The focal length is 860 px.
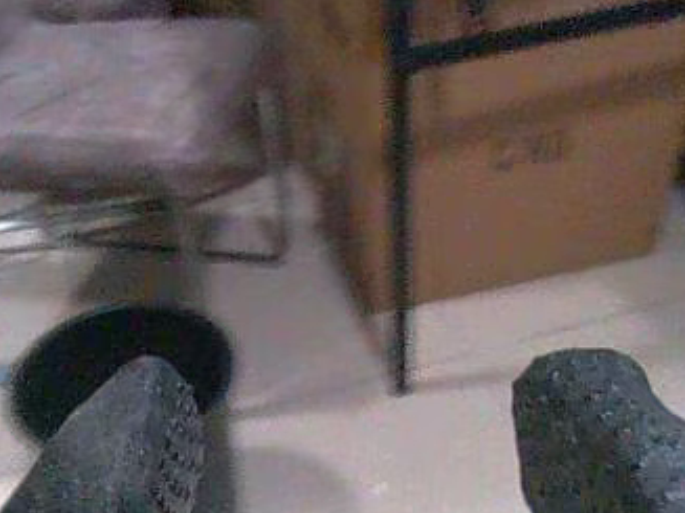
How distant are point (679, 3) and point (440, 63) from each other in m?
0.285

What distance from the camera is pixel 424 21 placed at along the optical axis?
101.6 centimetres

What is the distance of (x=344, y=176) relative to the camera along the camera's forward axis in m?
1.287

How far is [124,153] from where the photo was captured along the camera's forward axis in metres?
0.939

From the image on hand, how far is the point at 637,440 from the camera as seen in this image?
75 mm

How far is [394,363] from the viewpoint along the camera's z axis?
3.738 ft

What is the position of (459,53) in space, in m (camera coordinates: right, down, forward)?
(0.122, -0.211, 0.927)

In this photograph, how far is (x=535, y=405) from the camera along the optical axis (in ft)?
0.340

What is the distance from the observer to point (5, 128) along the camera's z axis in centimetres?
97.5

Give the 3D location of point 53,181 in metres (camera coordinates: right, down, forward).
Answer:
(-0.331, -0.086, 0.972)

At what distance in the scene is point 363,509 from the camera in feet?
3.344

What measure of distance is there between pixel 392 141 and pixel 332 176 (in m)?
0.392

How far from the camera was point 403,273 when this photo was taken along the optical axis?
1.064 meters

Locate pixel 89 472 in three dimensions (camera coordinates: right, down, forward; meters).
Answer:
(-0.024, 0.021, 0.079)
